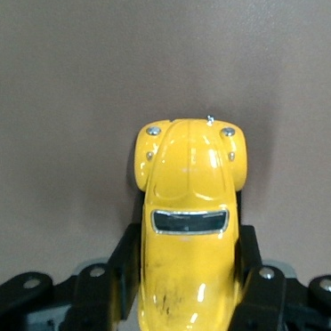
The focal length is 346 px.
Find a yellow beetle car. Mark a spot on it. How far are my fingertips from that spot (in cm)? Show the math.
Where the fingertips would meet: at (193, 244), depth ≈ 16.4 cm
Yellow beetle car: at (188, 215), depth ≈ 12.4 cm
Forward = object depth − fingertip depth = 12.4 − 16.4 = -4.0 cm
Right of the fingertips ≈ 0.1 cm
Down from the fingertips ≈ -2.5 cm
Straight-line distance = √(forward² + right² + down²) = √((-4.0)² + 0.1² + (-2.5)²) = 4.7 cm
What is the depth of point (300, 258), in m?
0.165
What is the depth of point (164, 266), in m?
0.121
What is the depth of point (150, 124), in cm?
14.3
